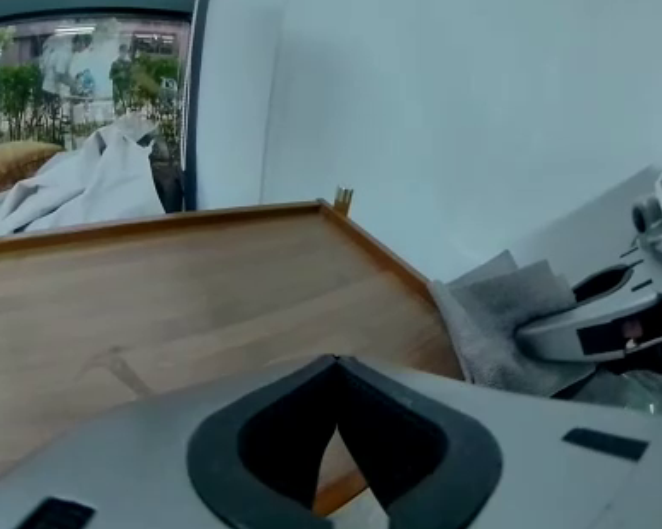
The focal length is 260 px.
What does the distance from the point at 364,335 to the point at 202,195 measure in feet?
1.931

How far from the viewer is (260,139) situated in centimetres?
41.3

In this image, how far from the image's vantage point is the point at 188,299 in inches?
7.48

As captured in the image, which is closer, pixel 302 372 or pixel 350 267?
pixel 302 372

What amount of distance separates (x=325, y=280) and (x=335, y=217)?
11.9 centimetres

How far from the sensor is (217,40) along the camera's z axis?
38.4cm

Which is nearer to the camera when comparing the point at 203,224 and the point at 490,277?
the point at 490,277

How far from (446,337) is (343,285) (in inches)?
4.07

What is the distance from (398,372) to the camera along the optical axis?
0.306ft

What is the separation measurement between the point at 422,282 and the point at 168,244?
0.256 metres

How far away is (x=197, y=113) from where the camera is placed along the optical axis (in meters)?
0.500

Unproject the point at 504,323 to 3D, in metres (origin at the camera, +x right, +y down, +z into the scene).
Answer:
(0.125, 0.045, 0.167)

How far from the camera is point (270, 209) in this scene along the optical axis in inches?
12.25

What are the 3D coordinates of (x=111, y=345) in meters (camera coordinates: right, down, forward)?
(-0.147, 0.059, 0.142)

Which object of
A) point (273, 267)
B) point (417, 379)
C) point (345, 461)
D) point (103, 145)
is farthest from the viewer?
point (103, 145)

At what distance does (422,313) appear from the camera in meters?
0.232

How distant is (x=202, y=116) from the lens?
0.495m

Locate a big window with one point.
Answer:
(34,5)
